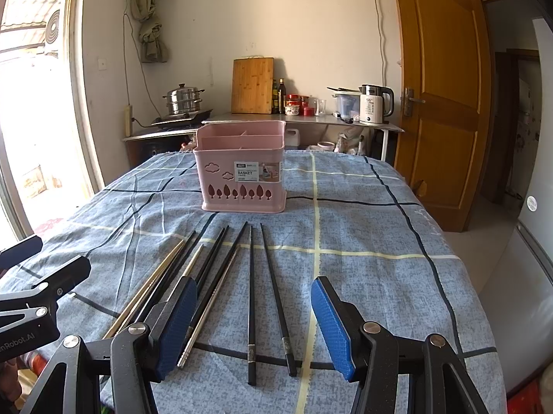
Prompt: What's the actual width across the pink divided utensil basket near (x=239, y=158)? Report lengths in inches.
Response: 5.5 inches

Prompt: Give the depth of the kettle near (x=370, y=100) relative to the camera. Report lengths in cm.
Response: 107.6 centimeters

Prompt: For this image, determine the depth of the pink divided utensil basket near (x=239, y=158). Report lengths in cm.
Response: 36.0 centimeters

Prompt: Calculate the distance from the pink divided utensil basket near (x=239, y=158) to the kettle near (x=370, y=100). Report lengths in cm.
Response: 113.7 centimeters

